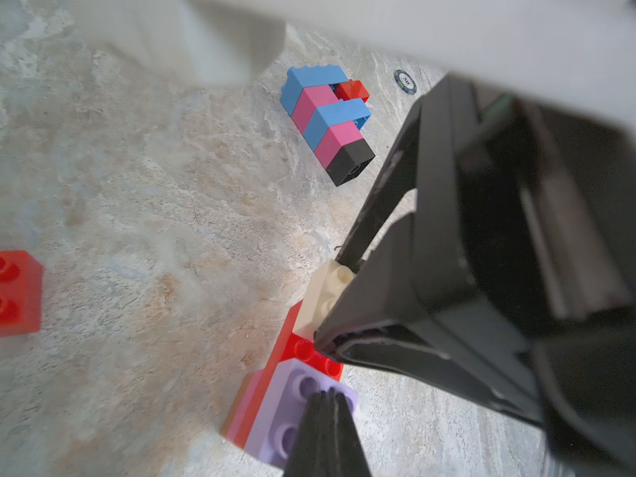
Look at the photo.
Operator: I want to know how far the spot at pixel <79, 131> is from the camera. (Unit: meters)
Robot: 0.182
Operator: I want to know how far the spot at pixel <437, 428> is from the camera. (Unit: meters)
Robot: 0.215
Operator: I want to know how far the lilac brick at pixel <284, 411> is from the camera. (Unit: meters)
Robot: 0.095
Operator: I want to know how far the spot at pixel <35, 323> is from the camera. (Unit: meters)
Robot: 0.135
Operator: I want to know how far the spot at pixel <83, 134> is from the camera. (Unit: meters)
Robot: 0.182
